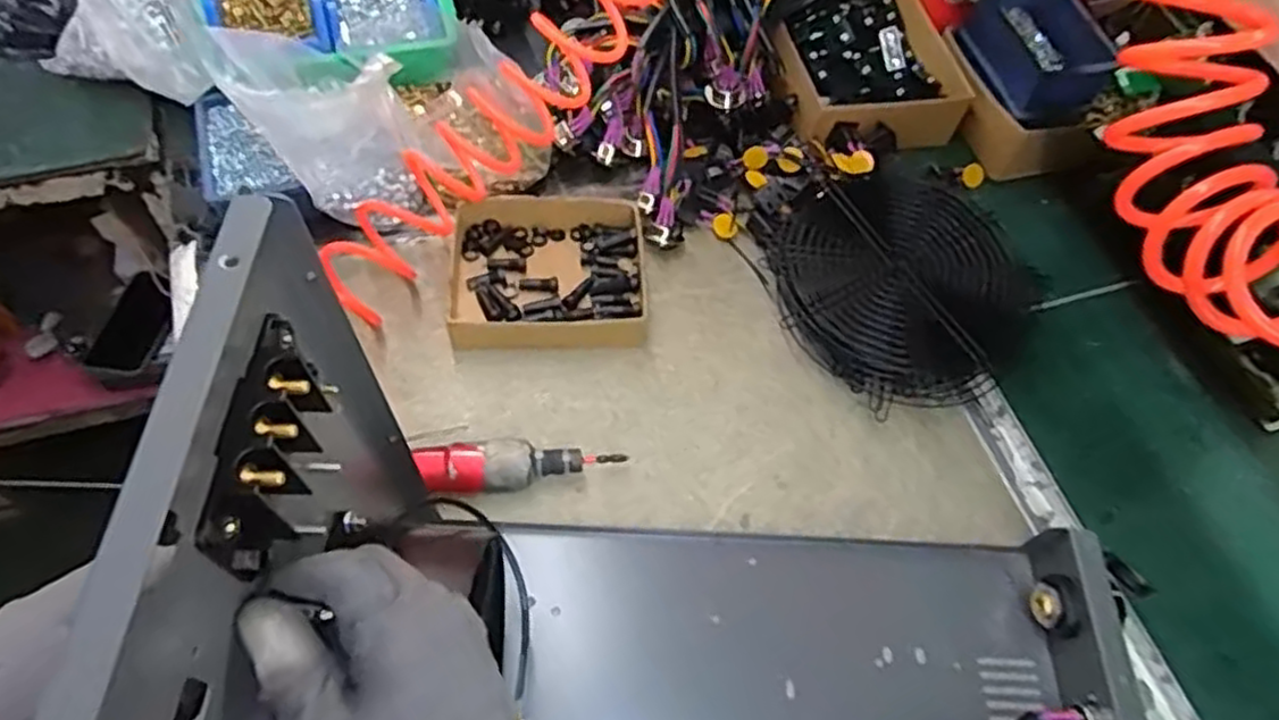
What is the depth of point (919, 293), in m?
0.68
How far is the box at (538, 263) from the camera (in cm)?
72.5
